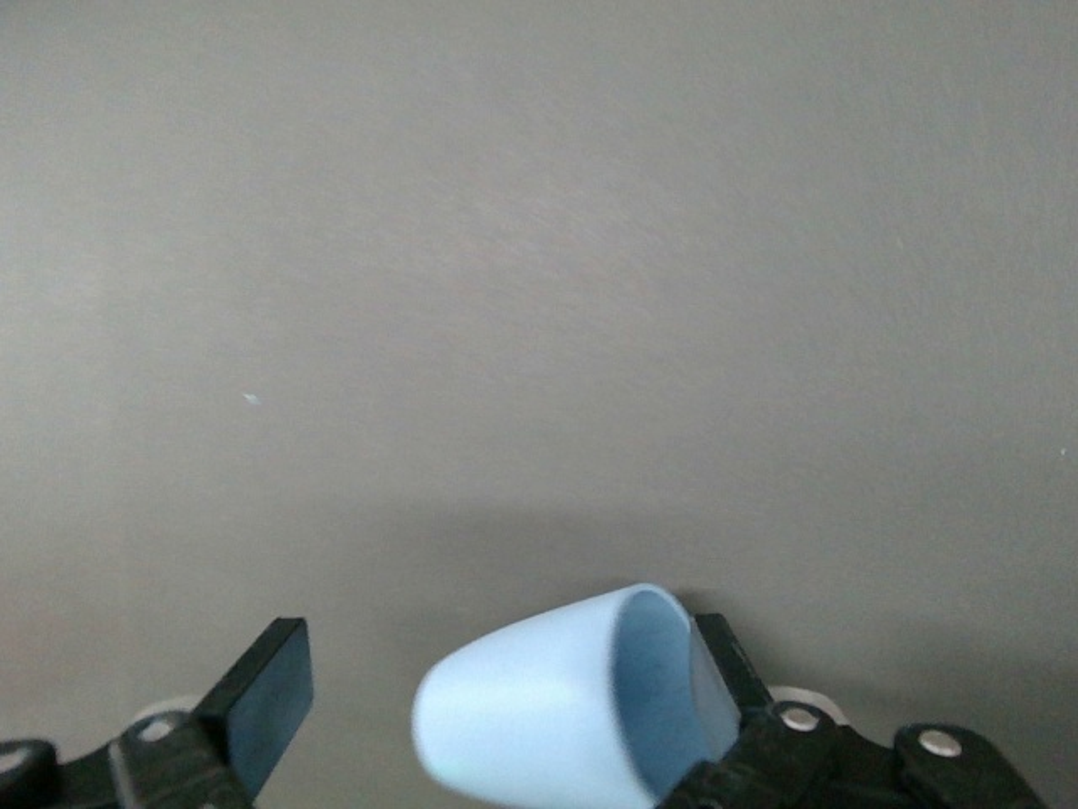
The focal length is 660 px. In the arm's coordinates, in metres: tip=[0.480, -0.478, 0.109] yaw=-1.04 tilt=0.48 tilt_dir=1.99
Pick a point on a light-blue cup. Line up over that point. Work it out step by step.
Light-blue cup: at (590, 703)
Going straight down, the gripper lands at: (655, 548)
Error right in the image ≈ 0.005 m (measured in the arm's xy plane; from this camera angle, the point appears left of the landing spot)
Error up in the image ≈ -0.029 m
Image right, in the arm's axes = (cos(yaw), sin(yaw)) = (cos(-1.04), sin(-1.04)) = (0.506, -0.862)
Image up, in the arm's axes = (-sin(yaw), cos(yaw)) = (0.862, 0.506)
Move = error right × image right + error up × image up = 0.005 × (0.506, -0.862) + (-0.029) × (0.862, 0.506) = (-0.022, -0.019) m
Target = tip + move = (0.480, -0.478) + (-0.022, -0.019) = (0.458, -0.497) m
Length of the move = √((-0.022)² + (-0.019)²) = 0.029 m
Lined up before moving (within 0.02 m)? 0.029 ≥ 0.02, so no
